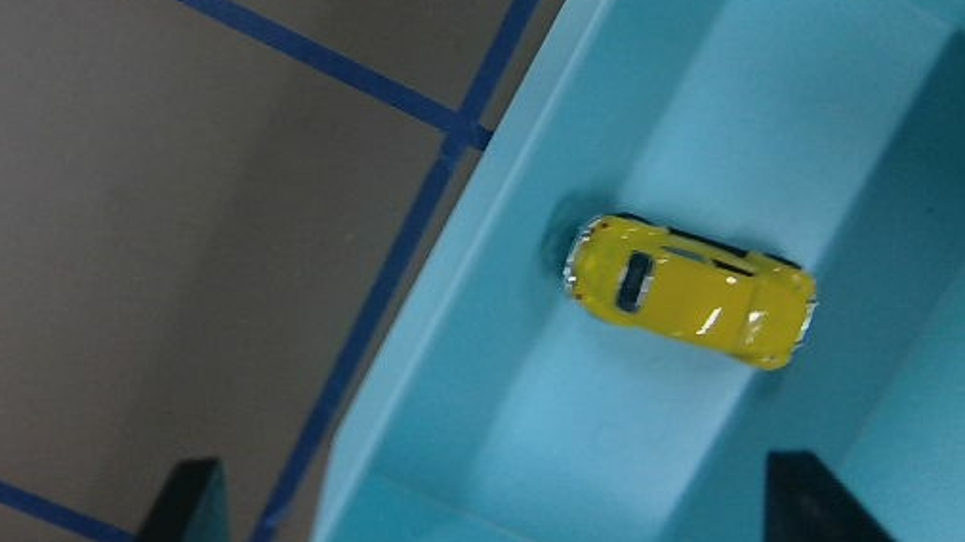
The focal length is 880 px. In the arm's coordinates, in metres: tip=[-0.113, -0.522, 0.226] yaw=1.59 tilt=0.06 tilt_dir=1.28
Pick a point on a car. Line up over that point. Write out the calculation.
Car: at (683, 287)
Going straight down, the gripper lands at: (420, 226)
Error right in the image ≈ 0.108 m
Error up in the image ≈ -0.021 m
Image right, in the arm's axes = (cos(yaw), sin(yaw)) = (cos(1.59), sin(1.59)) = (-0.019, 1.000)
Image up, in the arm's axes = (-sin(yaw), cos(yaw)) = (-1.000, -0.019)
Move = error right × image right + error up × image up = 0.108 × (-0.019, 1.000) + (-0.021) × (-1.000, -0.019) = (0.019, 0.108) m
New position = tip + move = (-0.113, -0.522) + (0.019, 0.108) = (-0.094, -0.414) m
Distance to move = √(0.019² + 0.108²) = 0.110 m
Lined up before moving (within 0.02 m)? 0.110 ≥ 0.02, so no
